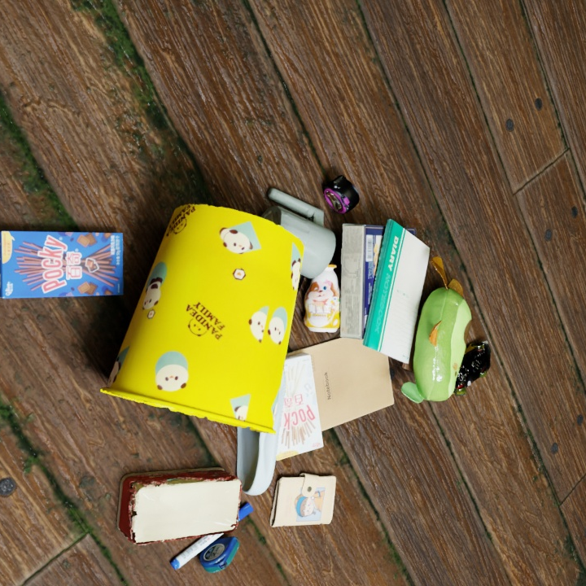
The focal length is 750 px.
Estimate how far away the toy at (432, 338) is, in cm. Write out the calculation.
Endpoints: (441, 258), (408, 398)
True size ≈ 24.7 cm
Size in pixels = √((441 − 408)² + (398 − 258)²) = 144 px
Distance = focal length × true size / size in pixels = 750 × 24.7 / 144 = 128.6 cm
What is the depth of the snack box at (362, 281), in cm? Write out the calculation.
Endpoints: (363, 225), (353, 338)
True size ≈ 18.9 cm
Size in pixels = √((363 − 353)² + (338 − 225)²) = 113 px
Distance = focal length × true size / size in pixels = 750 × 18.9 / 113 = 125.4 cm
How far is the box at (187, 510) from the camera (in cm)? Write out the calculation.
Endpoints: (119, 509), (240, 501)
True size ≈ 17.3 cm
Size in pixels = √((240 − 119)² + (509 − 501)²) = 121 px
Distance = focal length × true size / size in pixels = 750 × 17.3 / 121 = 107.2 cm
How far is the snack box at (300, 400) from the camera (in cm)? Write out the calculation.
Endpoints: (306, 353), (298, 455)
True size ≈ 16.2 cm
Size in pixels = √((306 − 298)² + (455 − 353)²) = 102 px
Distance = focal length × true size / size in pixels = 750 × 16.2 / 102 = 119.1 cm
